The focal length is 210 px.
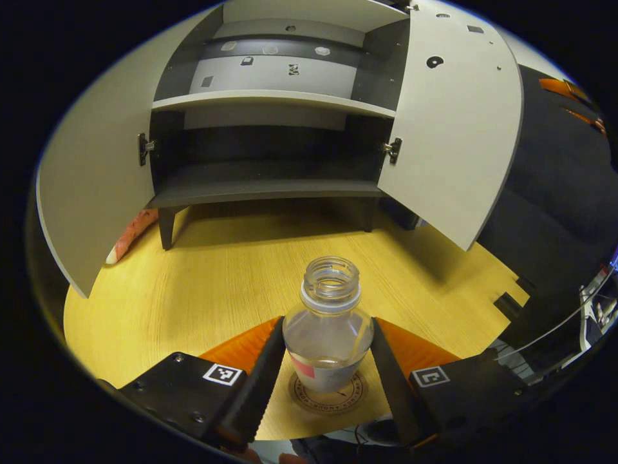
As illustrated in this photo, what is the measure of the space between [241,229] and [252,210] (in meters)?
0.096

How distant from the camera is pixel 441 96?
21.0 centimetres

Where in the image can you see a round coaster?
[346, 401]

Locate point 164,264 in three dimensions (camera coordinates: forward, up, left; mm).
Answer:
(325, -69, 283)

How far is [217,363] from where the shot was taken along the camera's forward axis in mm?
74

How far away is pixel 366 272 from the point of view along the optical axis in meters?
0.362

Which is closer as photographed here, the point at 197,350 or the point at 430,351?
the point at 430,351

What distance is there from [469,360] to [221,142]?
0.664m

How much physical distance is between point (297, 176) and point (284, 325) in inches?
14.52

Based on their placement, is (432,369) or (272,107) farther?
(272,107)

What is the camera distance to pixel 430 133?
0.254 m

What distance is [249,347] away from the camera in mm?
101

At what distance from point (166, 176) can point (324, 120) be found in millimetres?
473

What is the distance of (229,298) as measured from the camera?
0.288 m

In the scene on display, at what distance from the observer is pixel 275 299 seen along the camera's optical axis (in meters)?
0.297

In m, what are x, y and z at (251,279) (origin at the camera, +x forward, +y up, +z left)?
(0.327, -0.089, 0.098)

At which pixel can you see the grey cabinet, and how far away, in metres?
[268, 187], 0.370 metres

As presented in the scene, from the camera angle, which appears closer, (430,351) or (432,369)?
(432,369)

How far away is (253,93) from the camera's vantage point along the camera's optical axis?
0.244 m
